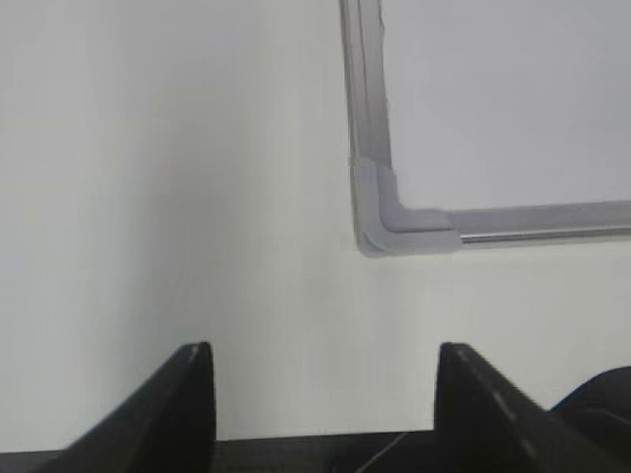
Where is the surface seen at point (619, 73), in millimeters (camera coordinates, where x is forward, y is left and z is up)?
(302, -155, 83)

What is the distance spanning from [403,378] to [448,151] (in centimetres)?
11.5

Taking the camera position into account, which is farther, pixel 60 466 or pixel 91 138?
pixel 91 138

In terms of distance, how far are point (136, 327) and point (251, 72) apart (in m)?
0.14

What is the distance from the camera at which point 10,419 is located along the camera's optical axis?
27.5 centimetres

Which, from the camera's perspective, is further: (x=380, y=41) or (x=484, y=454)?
(x=380, y=41)

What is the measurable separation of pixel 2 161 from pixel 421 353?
23.2 cm

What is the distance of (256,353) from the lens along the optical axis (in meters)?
0.28

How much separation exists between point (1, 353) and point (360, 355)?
0.17 meters

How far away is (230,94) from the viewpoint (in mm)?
303

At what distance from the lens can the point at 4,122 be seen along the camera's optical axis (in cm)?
29.8

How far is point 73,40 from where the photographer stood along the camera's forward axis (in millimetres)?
305

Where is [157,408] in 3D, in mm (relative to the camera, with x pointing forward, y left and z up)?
(90, 24, -27)

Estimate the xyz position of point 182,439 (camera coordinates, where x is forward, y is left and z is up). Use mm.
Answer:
(96, 22, -33)

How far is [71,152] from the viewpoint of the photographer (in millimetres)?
296

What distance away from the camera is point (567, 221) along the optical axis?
29.0 centimetres

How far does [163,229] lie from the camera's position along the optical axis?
291 mm

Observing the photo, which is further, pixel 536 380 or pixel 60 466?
pixel 536 380

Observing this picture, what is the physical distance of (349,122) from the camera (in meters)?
0.30

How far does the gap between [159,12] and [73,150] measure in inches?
3.41

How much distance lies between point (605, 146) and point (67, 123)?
0.898 feet
